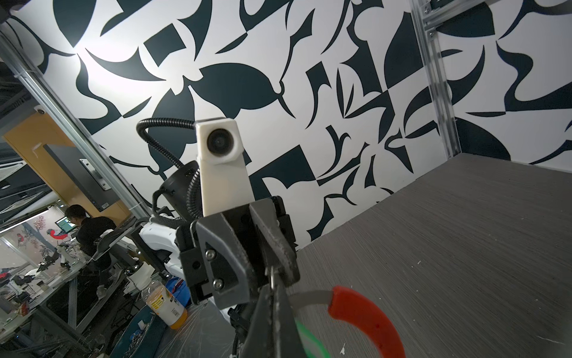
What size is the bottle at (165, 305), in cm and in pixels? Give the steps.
Real size ≈ 17.3 cm
Endpoints: (147, 286), (182, 323)
Size in pixels = √((182 - 147)² + (323 - 286)²) = 51 px
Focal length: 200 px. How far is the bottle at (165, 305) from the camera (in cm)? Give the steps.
Depth = focal length × real size / size in pixels = 200 × 17.3 / 51 = 67.8 cm
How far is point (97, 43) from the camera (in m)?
0.54
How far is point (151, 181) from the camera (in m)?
0.65
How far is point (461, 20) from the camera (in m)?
0.52
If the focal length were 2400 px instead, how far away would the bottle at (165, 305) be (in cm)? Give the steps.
Depth = focal length × real size / size in pixels = 2400 × 17.3 / 51 = 814.1 cm
